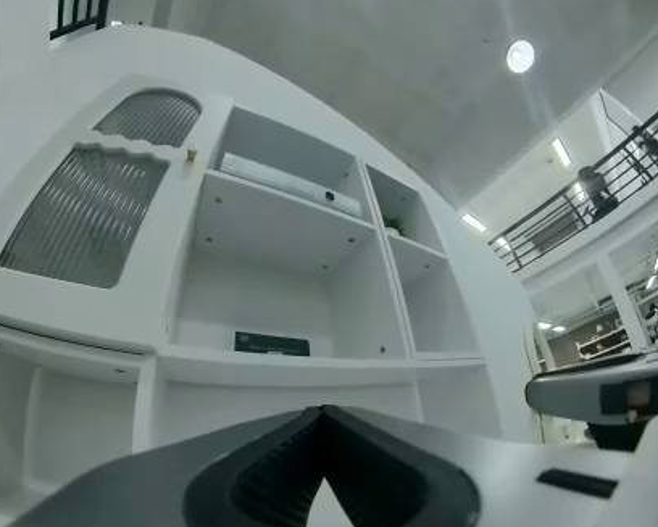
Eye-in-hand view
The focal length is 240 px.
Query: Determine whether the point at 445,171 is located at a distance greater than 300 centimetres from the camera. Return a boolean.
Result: True
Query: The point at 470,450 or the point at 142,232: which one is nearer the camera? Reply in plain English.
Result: The point at 470,450 is nearer the lens.
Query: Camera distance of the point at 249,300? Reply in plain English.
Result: Approximately 56.5 centimetres.
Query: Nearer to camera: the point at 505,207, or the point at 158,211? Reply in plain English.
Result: The closer one is the point at 158,211.
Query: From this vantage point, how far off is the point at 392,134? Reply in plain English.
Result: 398.4 centimetres from the camera.
